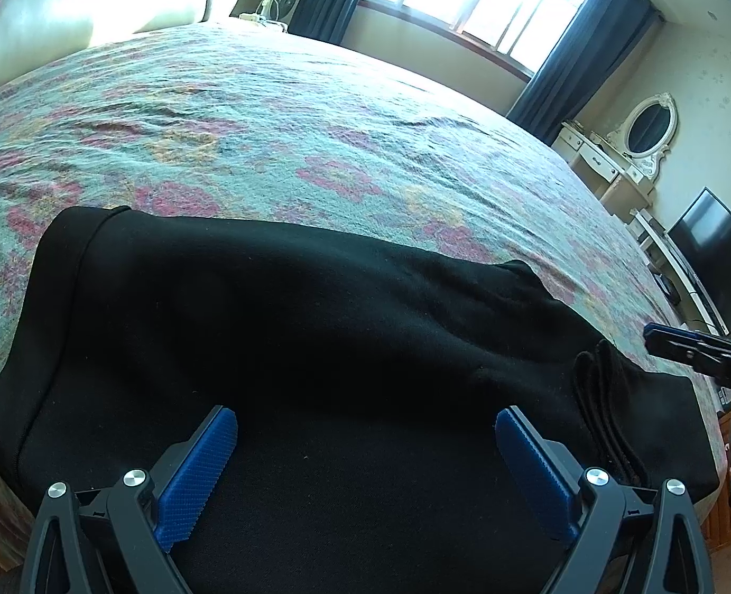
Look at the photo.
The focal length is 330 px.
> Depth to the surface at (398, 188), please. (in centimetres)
30.1 cm, roughly.
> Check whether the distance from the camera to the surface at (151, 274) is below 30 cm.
yes
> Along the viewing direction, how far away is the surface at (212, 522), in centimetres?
It's roughly 7.7 cm from the lens.
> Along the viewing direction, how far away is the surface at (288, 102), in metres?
Maybe 0.385 m.
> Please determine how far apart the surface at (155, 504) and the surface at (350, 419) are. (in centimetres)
Somewhere around 8.1 cm.
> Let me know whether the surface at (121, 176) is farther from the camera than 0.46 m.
no
